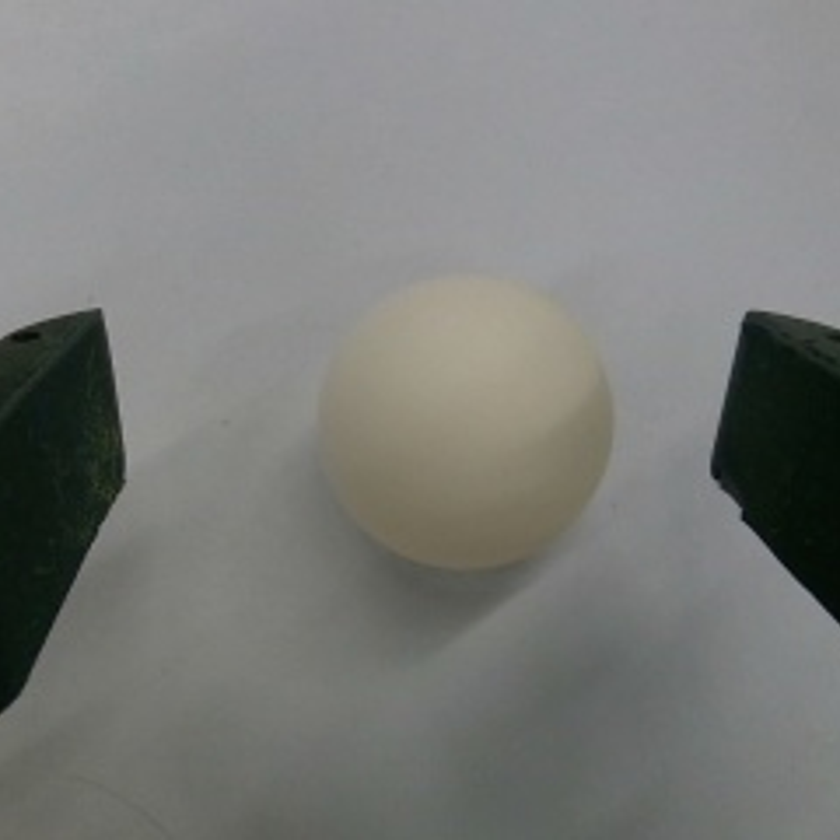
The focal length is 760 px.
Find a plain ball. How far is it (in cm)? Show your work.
Pixel: (463, 421)
Edge pixels: (320, 423), (614, 423)
Size in the image = 614 - 320 = 294 px
True size ≈ 3.7 cm
Distance = focal length * true size / size in the image = 760 * 3.7 / 294 = 9.6 cm
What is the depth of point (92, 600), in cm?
11.2
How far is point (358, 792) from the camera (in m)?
0.106
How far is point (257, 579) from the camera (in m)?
0.115
